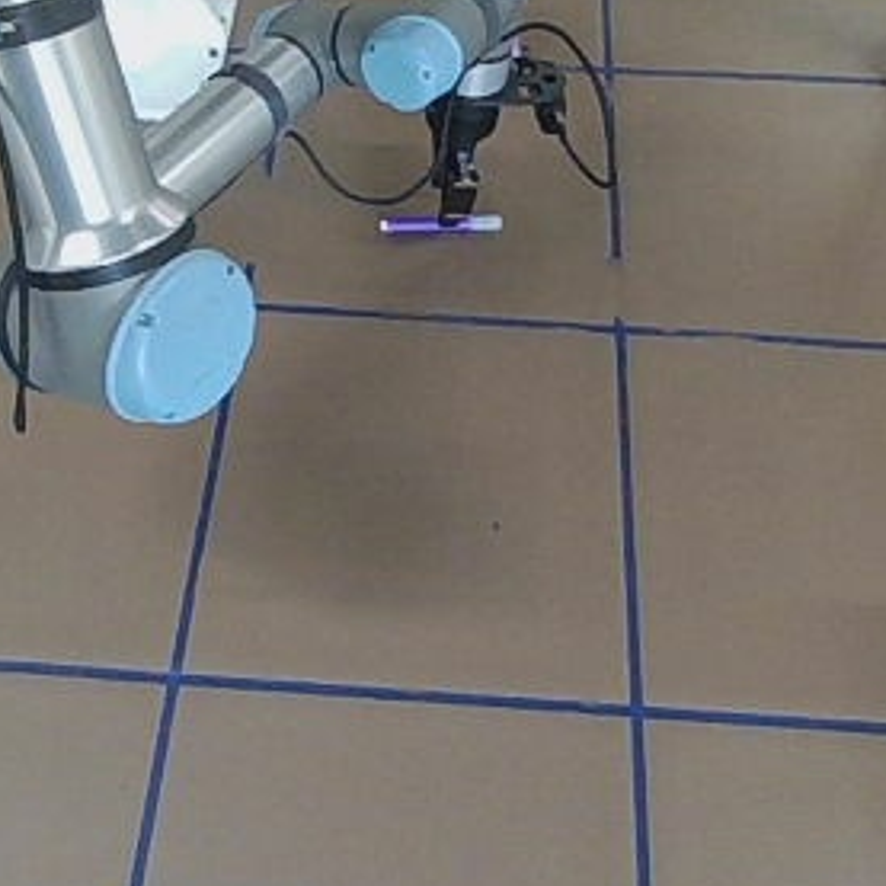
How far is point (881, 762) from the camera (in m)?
0.985
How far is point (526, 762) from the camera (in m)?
0.982
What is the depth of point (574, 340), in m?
1.233
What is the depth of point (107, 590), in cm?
106.8
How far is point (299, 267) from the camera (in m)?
1.294
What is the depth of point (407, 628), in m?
1.048
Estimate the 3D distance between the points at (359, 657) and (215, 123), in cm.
47.5
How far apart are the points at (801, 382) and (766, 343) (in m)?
0.055
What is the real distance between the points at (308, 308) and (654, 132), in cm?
47.7
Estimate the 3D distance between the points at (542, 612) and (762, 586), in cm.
20.5
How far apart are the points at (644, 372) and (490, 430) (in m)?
0.175
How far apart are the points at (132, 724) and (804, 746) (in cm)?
56.6
